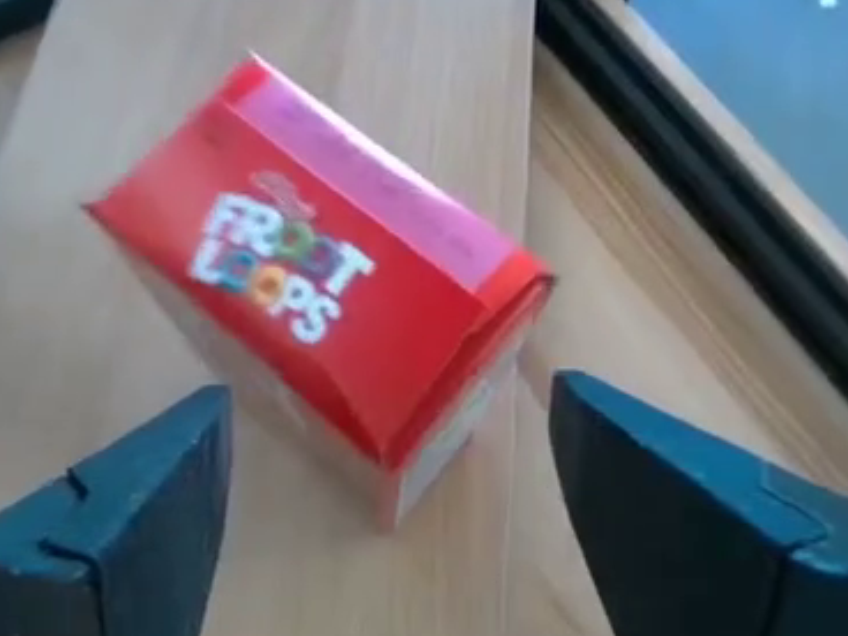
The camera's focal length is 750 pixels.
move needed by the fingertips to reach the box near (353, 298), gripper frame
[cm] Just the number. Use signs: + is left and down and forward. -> +0.6, -0.9, +1.8
